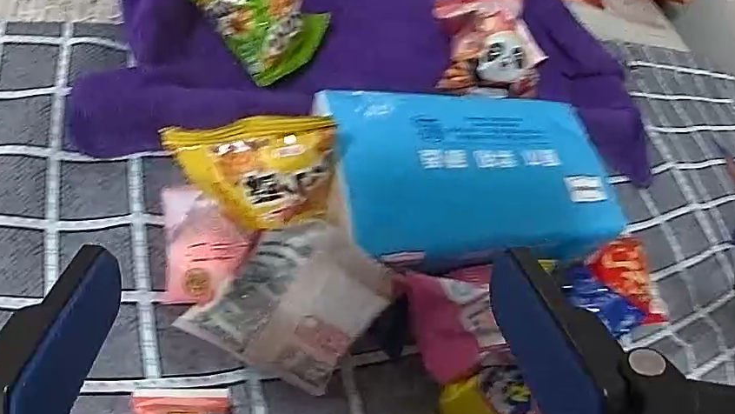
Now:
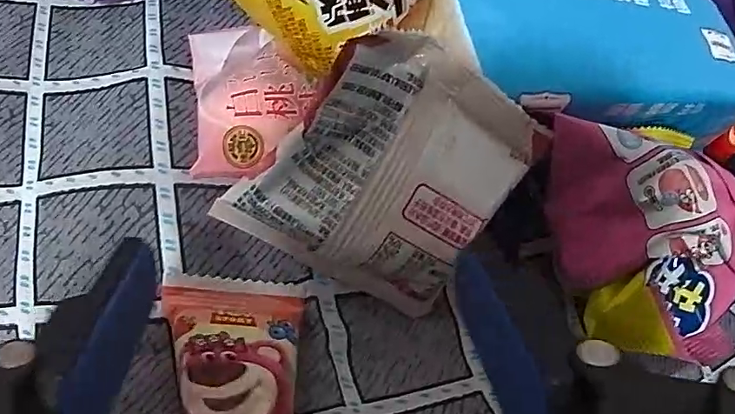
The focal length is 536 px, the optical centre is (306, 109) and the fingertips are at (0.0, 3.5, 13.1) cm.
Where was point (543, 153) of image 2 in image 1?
[401, 293]
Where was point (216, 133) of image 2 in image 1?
[178, 273]
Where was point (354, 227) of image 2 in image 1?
[265, 339]
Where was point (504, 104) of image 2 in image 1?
[368, 263]
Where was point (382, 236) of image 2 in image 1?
[284, 346]
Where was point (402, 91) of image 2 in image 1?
[297, 255]
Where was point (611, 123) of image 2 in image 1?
[463, 267]
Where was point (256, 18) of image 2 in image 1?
[207, 191]
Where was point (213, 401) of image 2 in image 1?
out of view
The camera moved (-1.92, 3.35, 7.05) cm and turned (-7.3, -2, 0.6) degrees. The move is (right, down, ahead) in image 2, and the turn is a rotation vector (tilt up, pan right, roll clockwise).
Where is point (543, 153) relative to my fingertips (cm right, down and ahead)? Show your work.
Match in image 1: (401, 293)
Lens distortion: too large to triangulate
Estimated depth ≈ 13.5 cm
Right of the camera ≈ 6.4 cm
Down from the camera ≈ 1.2 cm
From the fingertips = (right, down, depth) - fingertips = (6.4, 1.2, 13.5) - (0.0, 3.5, 13.1) = (6.4, -2.3, 0.4) cm
Between the fingers? no
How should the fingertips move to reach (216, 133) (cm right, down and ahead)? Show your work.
Match in image 1: (178, 273)
Lens distortion: too large to triangulate
Estimated depth ≈ 14.8 cm
Right of the camera = (x - centre x) × depth / focal length = (216 - 306) × 14.8 / 536 = -2.5 cm
Down from the camera = (y - centre y) × depth / focal length = (133 - 109) × 14.8 / 536 = 0.7 cm
From the fingertips = (right, down, depth) - fingertips = (-2.5, 0.7, 14.8) - (0.0, 3.5, 13.1) = (-2.5, -2.8, 1.7) cm
Between the fingers? no
